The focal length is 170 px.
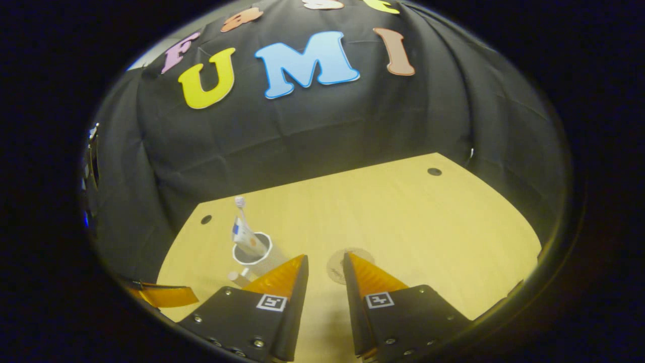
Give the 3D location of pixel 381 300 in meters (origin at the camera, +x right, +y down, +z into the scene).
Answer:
(0.034, 0.062, 0.068)

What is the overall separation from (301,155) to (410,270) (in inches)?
20.83

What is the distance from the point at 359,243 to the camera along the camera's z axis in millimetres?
296

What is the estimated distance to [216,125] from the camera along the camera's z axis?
0.503 meters

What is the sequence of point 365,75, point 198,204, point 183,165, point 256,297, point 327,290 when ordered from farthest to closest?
point 198,204, point 183,165, point 365,75, point 327,290, point 256,297

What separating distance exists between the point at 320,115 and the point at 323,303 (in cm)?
57.9

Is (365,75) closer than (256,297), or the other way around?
(256,297)

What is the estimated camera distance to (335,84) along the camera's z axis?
1.415ft

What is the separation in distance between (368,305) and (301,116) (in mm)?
582

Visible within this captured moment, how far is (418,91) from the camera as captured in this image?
0.434 meters

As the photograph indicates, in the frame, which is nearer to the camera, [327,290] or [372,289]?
[372,289]

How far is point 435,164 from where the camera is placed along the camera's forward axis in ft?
1.644

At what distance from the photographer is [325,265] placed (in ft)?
0.873

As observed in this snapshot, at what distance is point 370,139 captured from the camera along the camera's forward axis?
0.557 m

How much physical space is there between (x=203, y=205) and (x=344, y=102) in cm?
77.6

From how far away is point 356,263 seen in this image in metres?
0.124

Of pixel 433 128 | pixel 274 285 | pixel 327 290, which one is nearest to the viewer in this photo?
pixel 274 285

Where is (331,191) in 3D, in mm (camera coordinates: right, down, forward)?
(39, -19, 499)

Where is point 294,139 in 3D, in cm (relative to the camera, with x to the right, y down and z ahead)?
(-8.5, -23.2, 55.1)

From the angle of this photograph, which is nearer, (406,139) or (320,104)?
(320,104)

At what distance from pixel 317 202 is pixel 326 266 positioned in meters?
0.229

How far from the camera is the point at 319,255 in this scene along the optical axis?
291mm

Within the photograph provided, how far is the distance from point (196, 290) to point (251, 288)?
32.7 cm
